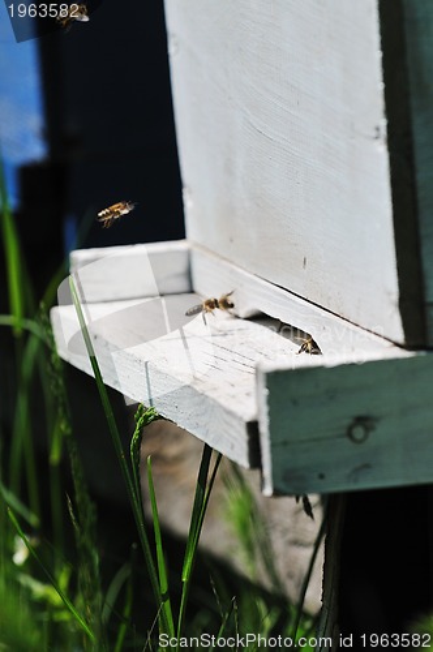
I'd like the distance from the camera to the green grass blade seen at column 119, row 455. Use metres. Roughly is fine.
0.48 m
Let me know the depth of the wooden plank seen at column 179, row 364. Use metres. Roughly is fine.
0.51 m
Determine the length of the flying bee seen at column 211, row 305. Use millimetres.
15 mm
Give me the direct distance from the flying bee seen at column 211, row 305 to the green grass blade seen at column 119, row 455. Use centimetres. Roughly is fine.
11 cm
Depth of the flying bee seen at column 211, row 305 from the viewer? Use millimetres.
575 mm
